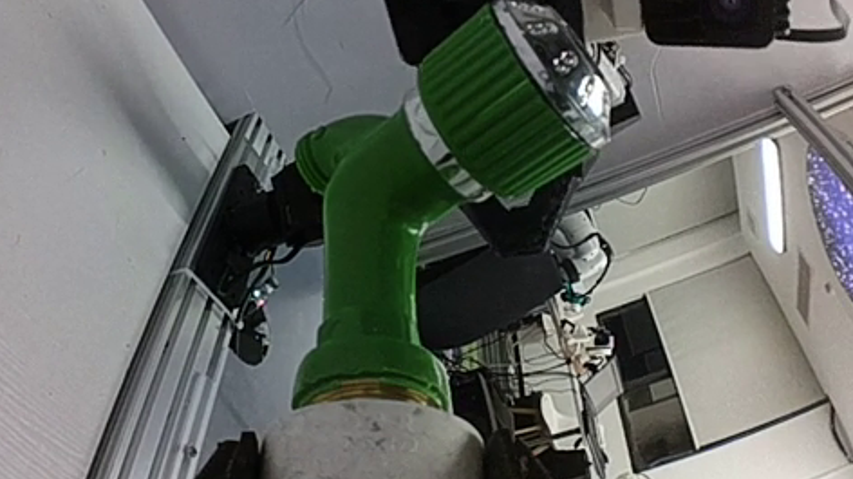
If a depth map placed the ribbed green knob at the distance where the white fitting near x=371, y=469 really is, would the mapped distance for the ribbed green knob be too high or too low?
too low
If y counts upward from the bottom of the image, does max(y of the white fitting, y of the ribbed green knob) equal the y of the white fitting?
no
